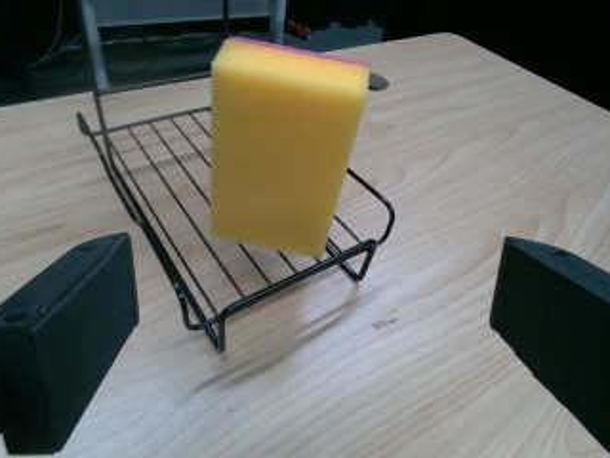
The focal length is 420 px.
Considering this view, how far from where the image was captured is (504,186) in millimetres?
400

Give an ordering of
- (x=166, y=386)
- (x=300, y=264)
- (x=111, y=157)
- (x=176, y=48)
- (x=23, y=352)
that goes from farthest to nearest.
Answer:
1. (x=176, y=48)
2. (x=111, y=157)
3. (x=300, y=264)
4. (x=166, y=386)
5. (x=23, y=352)

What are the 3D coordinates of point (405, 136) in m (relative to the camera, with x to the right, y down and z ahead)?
(0.102, -0.095, 0.435)

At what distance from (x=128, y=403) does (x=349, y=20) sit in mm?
2036

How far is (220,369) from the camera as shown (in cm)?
23.0

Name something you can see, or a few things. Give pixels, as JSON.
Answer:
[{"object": "black wire rack", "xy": [231, 308]}]

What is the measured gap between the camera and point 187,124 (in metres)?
0.391

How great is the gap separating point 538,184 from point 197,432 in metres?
0.373

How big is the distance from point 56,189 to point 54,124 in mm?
92

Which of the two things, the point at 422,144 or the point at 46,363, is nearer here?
the point at 46,363

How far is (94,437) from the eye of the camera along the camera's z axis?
194 mm

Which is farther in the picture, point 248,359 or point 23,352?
point 248,359

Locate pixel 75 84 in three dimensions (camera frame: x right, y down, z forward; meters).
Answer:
(-0.890, -0.558, 1.531)

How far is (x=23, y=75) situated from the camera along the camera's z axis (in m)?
1.352

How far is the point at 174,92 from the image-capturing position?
0.426m

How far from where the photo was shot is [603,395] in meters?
0.071

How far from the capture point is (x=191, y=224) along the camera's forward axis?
0.302 meters

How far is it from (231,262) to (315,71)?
0.148m
